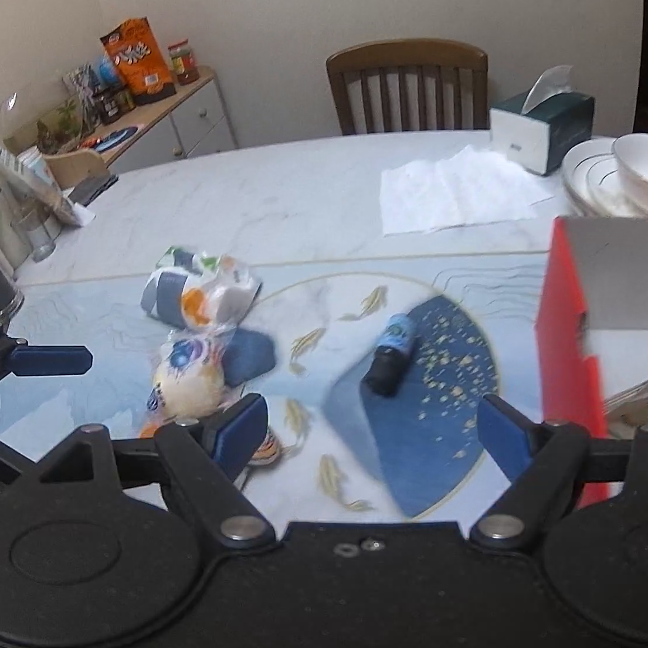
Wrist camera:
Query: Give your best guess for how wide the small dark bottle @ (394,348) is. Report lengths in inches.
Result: Around 1.1 inches, I'd say.
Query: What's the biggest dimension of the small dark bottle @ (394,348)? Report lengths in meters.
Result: 0.064 meters or so.
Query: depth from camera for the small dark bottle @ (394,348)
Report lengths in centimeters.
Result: About 31.4 centimeters.
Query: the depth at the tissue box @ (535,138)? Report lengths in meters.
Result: Looks like 0.473 meters.
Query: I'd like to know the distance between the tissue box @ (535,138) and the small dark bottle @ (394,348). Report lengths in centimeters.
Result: Somewhere around 32.9 centimeters.
